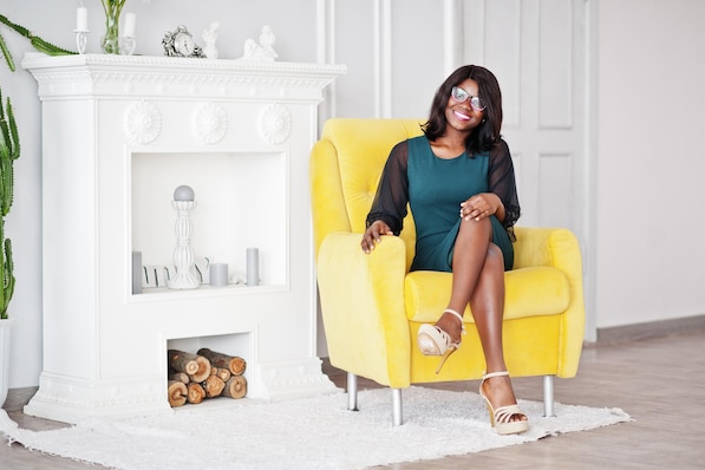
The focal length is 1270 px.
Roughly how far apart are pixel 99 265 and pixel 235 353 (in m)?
0.73

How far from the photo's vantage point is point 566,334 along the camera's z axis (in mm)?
4172

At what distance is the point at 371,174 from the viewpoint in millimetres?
4496

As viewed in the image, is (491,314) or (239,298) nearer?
(491,314)

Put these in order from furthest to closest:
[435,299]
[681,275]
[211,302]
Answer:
[681,275], [211,302], [435,299]

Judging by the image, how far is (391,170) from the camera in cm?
427

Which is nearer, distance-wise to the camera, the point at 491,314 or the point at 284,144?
the point at 491,314

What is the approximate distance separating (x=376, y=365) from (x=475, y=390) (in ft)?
3.07

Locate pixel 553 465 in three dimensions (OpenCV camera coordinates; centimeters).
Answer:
(55, 64, 351)

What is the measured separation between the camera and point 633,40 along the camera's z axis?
6.55 metres

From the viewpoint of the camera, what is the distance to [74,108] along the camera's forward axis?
436 cm

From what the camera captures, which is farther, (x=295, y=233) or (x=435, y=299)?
(x=295, y=233)

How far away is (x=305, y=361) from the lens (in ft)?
15.9

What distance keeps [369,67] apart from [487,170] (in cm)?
132

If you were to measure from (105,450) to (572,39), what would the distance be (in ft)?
11.4

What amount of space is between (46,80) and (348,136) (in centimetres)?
107

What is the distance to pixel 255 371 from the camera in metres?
4.73

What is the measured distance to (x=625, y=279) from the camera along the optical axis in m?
6.57

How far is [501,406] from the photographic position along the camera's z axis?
153 inches

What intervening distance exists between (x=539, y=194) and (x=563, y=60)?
0.67 meters

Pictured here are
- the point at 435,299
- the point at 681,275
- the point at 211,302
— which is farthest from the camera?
the point at 681,275

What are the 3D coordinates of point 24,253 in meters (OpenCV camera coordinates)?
(-1.15, 0.06, 4.47)

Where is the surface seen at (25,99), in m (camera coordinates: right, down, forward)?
(-1.14, -0.47, 4.46)
